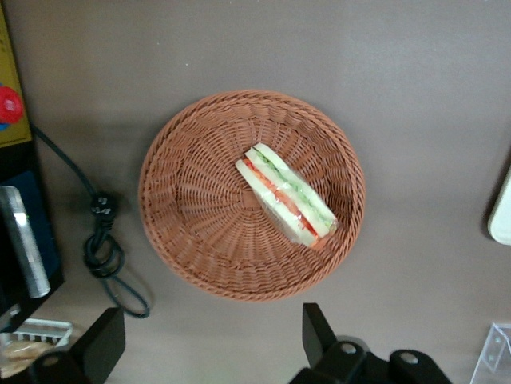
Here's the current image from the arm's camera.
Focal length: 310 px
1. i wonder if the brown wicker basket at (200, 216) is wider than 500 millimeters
no
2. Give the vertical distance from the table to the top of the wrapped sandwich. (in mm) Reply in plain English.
It reaches 129 millimeters.
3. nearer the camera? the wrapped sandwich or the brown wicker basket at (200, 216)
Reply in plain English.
That would be the wrapped sandwich.
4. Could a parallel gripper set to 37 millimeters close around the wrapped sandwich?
no
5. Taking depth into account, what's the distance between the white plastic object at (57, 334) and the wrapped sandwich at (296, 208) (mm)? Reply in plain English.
Roughly 474 millimeters.
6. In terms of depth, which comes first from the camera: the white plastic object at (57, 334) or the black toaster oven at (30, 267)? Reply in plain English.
The black toaster oven sits closer.
